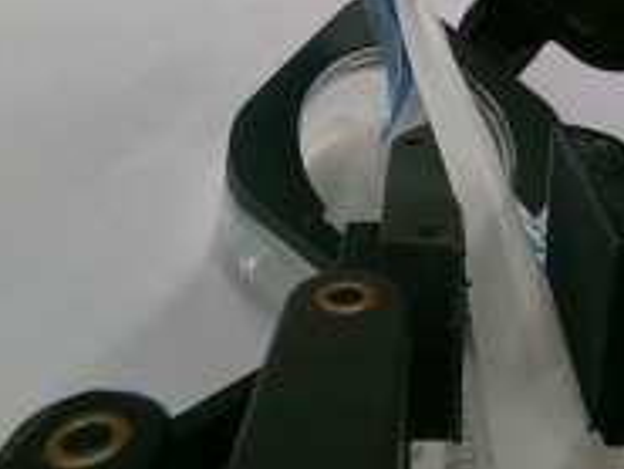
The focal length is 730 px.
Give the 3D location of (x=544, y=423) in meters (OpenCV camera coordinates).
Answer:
(0.029, 0.023, 0.088)

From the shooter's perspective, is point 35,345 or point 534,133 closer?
point 534,133

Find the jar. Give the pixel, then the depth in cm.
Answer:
(298, 150), 17.5 cm

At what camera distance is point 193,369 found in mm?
237

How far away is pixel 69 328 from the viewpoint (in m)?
0.235

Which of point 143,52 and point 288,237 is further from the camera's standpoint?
point 143,52

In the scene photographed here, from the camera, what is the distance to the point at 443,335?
8.2cm

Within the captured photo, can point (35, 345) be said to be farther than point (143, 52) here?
No

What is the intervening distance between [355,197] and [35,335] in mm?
113

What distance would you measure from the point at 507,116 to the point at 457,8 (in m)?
0.125

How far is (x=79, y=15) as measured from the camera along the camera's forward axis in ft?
0.881

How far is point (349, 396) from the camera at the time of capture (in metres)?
0.063

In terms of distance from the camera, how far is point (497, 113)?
0.628 feet

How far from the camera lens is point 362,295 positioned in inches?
3.07

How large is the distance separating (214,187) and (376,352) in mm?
194

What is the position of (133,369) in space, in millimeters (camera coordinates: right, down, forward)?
(-52, 40, 234)

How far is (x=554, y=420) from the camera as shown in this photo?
0.088 m

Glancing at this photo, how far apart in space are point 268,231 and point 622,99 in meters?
0.193
